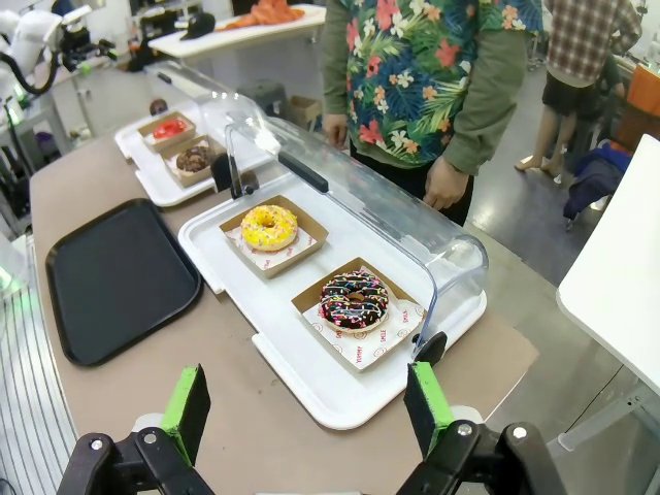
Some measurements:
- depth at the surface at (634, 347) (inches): 17.9
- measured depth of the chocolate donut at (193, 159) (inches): 30.7
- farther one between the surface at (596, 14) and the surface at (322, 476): surface at (596, 14)
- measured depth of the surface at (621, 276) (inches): 22.0
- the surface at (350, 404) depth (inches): 17.0
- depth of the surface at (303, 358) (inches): 18.8
